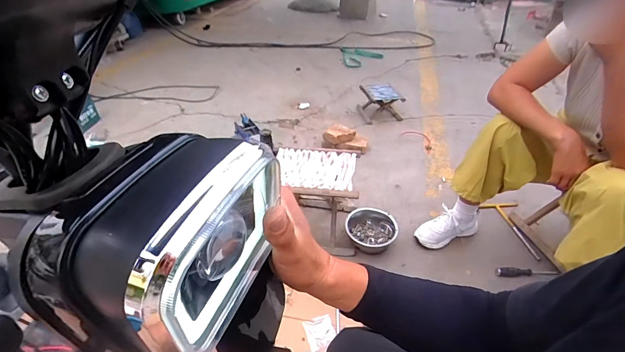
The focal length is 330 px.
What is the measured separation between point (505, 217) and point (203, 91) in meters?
1.892

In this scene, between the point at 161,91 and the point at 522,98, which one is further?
the point at 161,91

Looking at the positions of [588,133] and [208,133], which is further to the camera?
[208,133]

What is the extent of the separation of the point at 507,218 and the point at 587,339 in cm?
116.6

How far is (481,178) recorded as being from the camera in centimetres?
96.0

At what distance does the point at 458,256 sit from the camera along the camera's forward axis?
1141 mm

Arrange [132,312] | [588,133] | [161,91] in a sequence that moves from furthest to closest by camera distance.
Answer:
[161,91] > [588,133] > [132,312]

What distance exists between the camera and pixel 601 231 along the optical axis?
741 millimetres

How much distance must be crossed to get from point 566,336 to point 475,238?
3.340 feet

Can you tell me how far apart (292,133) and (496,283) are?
1115 mm

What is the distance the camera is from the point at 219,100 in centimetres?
209.8

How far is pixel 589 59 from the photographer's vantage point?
0.822 metres

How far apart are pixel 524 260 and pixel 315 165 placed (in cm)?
77.5

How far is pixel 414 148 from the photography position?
167.5 centimetres

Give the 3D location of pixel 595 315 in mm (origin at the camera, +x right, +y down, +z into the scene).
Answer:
(223, 110, 261)

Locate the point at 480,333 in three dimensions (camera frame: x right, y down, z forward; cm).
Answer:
(17.4, 16.4, 34.2)

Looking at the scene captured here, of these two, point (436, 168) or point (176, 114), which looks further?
point (176, 114)

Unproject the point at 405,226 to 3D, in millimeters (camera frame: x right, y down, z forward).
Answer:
(356, 193, 1260)

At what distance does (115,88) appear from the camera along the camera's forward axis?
2.186 metres

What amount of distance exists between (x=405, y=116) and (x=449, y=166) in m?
0.484

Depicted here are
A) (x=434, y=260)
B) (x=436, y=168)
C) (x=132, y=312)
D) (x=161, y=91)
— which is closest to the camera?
(x=132, y=312)

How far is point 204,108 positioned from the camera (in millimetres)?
2071

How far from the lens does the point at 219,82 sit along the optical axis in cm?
226.7
